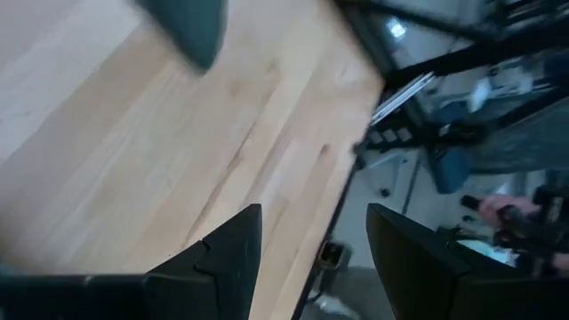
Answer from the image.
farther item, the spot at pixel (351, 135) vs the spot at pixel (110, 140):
spot at pixel (351, 135)
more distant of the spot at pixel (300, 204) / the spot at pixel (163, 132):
spot at pixel (300, 204)
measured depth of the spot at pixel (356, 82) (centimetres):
61.6
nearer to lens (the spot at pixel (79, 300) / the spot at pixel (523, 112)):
spot at pixel (79, 300)
